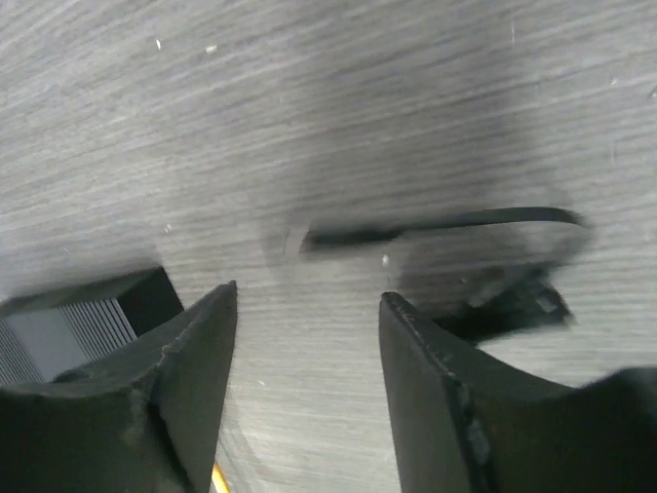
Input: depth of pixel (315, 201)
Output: 15 centimetres
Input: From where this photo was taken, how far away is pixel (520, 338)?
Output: 15 centimetres
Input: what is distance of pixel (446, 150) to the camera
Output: 13 centimetres
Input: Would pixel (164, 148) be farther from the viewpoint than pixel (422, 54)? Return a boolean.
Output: true
